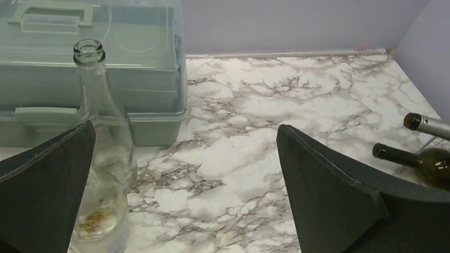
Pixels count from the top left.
Which way is the bare marble from the gripper, left or right? Tell me briefly. Right, no doubt.
The bottle at (x=113, y=160) on the left side of the tool? Return a boolean. True
Teleop check — nudging the hand 40 millimetres forward, would it still be short of the bare marble? Return a boolean. True
How far should I advance the hand so its fingertips are level with the bottle at (x=113, y=160)? Tell me briefly. 127 millimetres more.
